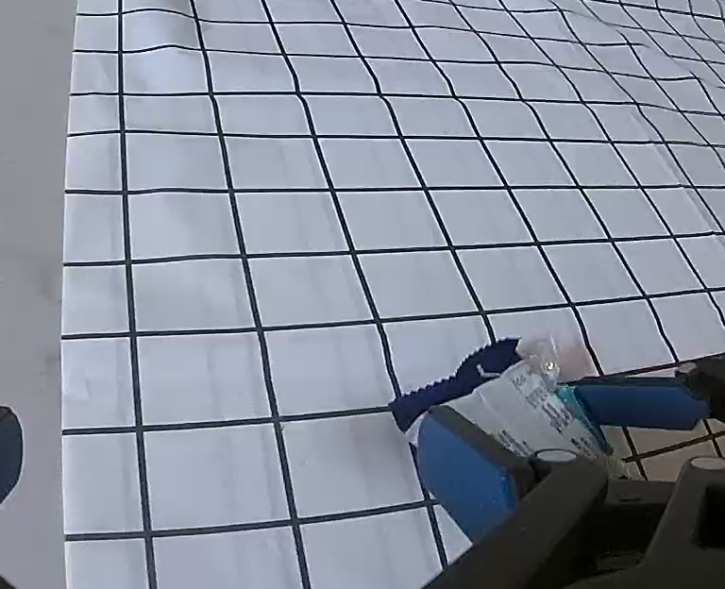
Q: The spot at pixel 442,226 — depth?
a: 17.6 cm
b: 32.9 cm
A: b
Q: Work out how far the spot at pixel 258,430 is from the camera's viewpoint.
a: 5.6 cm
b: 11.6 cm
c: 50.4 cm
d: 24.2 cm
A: d
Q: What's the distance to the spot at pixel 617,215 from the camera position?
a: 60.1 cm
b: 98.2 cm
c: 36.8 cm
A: c
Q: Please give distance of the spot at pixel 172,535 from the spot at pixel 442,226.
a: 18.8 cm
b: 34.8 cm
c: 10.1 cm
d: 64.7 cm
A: a
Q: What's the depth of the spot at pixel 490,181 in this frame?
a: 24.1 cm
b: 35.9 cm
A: b
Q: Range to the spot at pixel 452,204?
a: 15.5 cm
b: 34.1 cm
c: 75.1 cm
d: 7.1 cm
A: b
